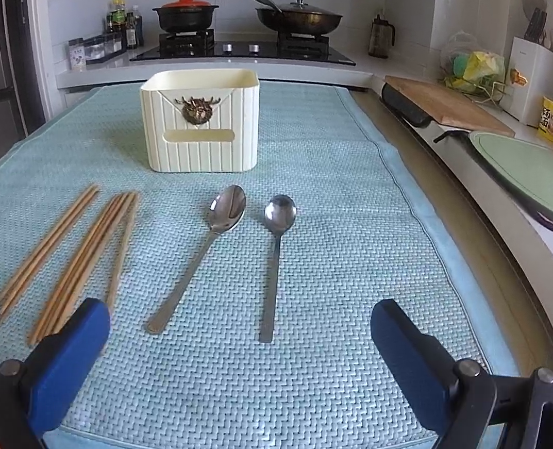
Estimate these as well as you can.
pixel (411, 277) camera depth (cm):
31.7
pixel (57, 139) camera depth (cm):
50.8
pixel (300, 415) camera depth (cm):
19.9
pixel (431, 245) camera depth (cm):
35.7
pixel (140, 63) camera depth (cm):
84.5
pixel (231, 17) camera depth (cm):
120.9
